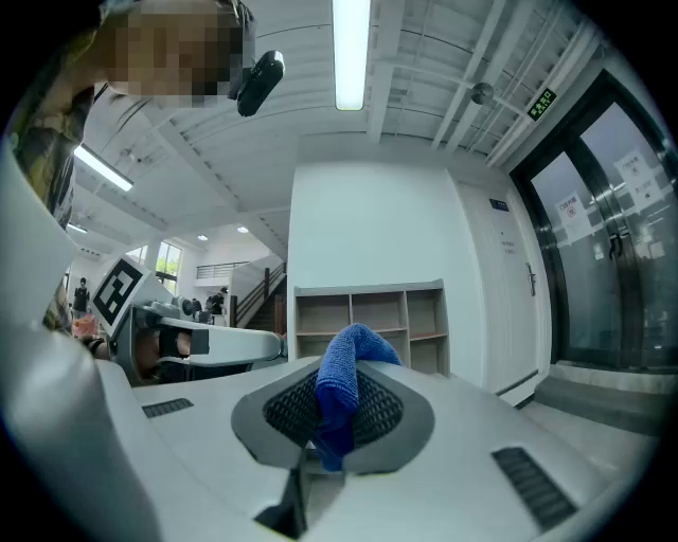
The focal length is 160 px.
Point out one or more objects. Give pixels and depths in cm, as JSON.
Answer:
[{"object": "cloth", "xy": [341, 383], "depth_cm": 7.4}]

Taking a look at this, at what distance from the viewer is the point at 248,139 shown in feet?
4.166

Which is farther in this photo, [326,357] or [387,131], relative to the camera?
[387,131]

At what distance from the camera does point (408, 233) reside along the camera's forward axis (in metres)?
1.060

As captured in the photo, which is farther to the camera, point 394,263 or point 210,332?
point 394,263

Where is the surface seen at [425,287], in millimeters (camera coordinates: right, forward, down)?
(507, 855, 78)

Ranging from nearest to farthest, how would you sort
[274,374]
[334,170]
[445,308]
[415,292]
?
[274,374] → [445,308] → [415,292] → [334,170]

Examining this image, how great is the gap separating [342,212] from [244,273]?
4046mm

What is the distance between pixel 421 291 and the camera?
37.16 inches

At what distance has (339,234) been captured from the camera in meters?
1.079

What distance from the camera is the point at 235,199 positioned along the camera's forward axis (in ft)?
7.013

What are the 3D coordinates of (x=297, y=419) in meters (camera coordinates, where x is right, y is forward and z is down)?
(-0.022, 0.066, 0.078)

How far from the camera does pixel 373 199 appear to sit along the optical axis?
1132 millimetres

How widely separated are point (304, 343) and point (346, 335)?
3.084ft

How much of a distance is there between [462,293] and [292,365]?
1250 millimetres

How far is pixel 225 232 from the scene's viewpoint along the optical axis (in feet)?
11.526

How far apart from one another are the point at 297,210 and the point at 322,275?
55.2 centimetres

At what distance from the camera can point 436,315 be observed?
902 mm
